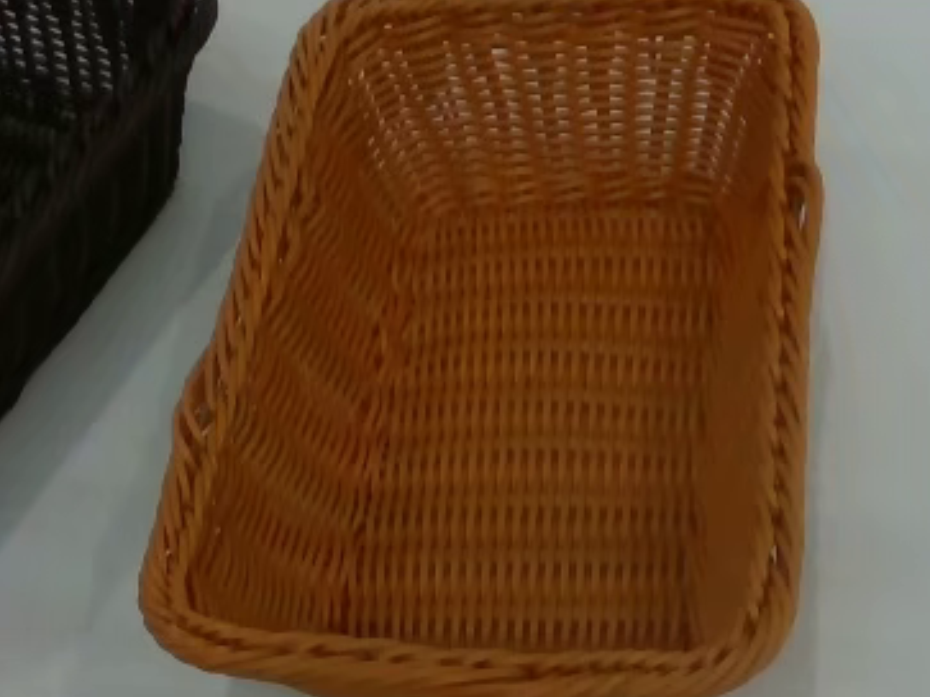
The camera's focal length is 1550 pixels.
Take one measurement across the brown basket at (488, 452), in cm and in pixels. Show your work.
Actual size ≈ 19.0 cm
Opposite edges: (221, 318), (804, 352)
Size in the image = √((804 - 221)² + (352 - 318)²) = 584 px
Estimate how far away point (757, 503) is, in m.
0.452
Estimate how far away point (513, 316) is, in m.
0.605
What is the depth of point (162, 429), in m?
0.603
